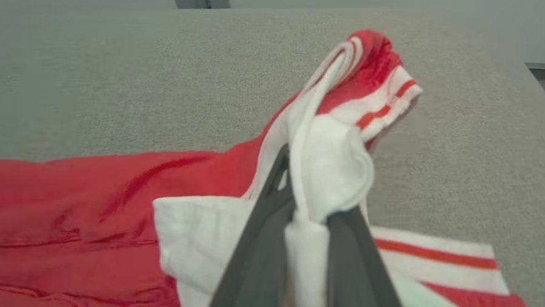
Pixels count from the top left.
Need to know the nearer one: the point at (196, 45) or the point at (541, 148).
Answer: The point at (541, 148).
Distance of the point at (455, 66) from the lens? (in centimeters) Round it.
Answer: 28 cm.
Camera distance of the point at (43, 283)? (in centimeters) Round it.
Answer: 18 cm.
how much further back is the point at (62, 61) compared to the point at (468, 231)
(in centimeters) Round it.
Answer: 11 cm.
